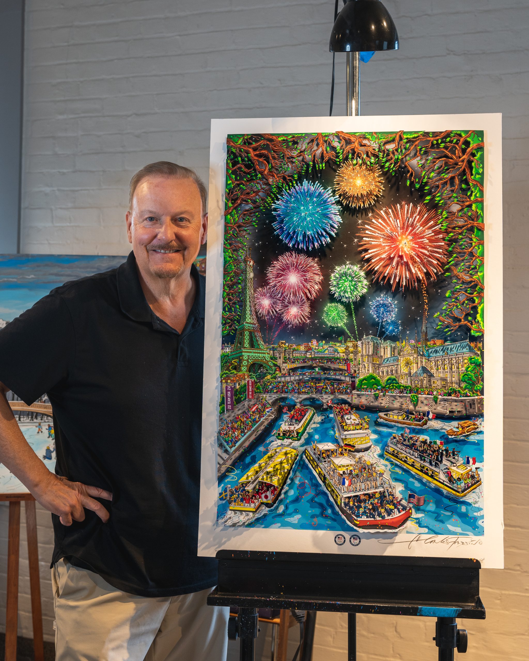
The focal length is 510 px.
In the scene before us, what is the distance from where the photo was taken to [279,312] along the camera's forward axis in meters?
1.04

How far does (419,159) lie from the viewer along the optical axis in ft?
3.35

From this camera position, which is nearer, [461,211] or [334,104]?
[461,211]

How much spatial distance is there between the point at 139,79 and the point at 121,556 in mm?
1744

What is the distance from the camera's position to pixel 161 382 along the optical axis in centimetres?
114

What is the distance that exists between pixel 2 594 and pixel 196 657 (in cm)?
128

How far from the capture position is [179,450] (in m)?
1.15

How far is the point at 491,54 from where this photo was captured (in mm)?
1753

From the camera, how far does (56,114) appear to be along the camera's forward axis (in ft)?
6.86

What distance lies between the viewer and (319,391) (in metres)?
1.03

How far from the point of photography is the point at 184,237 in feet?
3.70

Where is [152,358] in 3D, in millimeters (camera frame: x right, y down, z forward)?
(-252, 63, 1146)

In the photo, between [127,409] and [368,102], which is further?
[368,102]

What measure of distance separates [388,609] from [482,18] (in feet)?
6.10

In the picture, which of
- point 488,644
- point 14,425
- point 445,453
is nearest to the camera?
point 445,453

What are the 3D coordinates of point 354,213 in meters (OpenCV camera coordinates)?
(0.18, -0.24, 1.04)

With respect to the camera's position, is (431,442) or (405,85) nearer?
(431,442)

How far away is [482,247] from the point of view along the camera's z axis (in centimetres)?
100

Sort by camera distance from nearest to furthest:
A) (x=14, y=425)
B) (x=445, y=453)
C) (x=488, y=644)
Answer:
1. (x=445, y=453)
2. (x=14, y=425)
3. (x=488, y=644)

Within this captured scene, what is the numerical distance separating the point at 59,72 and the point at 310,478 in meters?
1.95

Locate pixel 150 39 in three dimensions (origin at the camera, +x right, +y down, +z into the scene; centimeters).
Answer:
(-45, -114, 201)

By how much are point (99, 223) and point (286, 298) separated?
1.29 metres

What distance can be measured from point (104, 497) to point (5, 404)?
0.31 meters
